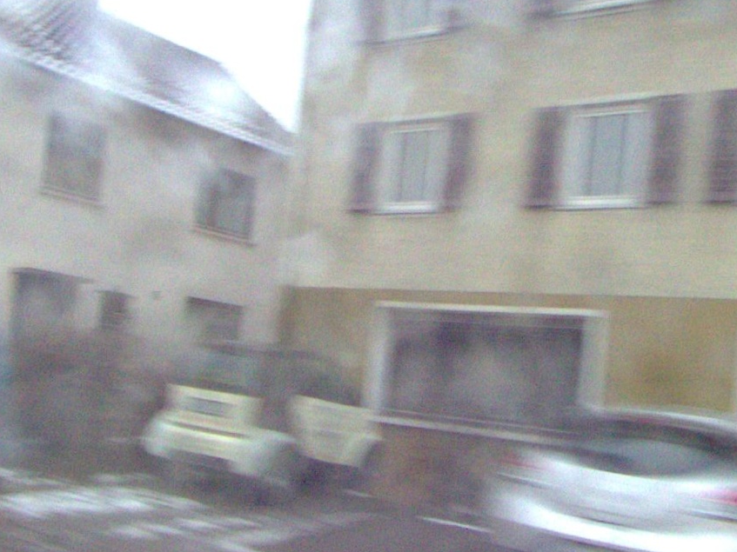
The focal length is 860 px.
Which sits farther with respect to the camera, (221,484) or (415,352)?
(415,352)

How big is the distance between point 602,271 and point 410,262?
107 inches

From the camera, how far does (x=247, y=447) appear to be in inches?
326

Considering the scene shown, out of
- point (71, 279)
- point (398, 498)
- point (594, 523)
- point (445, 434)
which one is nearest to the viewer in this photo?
point (594, 523)

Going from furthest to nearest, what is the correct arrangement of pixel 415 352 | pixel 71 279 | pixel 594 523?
pixel 71 279
pixel 415 352
pixel 594 523

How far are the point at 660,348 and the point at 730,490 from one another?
5466mm

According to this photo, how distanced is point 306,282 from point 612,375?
4.81m

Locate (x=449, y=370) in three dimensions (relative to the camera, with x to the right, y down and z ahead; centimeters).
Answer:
(112, 127, 1185)

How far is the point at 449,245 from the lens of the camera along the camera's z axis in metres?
11.5

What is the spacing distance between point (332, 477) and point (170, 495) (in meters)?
1.94

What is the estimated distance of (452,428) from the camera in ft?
35.3

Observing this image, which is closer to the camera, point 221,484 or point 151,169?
point 221,484

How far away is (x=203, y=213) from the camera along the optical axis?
1860cm

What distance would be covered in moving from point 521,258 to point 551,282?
52cm

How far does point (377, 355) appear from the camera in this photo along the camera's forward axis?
38.7 feet

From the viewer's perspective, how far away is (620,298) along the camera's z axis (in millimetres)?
10028

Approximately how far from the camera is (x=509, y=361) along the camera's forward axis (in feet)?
37.3

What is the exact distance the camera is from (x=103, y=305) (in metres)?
16.6

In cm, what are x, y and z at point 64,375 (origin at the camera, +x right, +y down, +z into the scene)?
(-327, 104, 930)

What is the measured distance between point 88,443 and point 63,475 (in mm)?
1306

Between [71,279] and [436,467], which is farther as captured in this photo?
[71,279]

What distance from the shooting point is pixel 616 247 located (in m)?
10.2

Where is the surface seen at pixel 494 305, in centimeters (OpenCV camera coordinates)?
(161, 37, 1092)
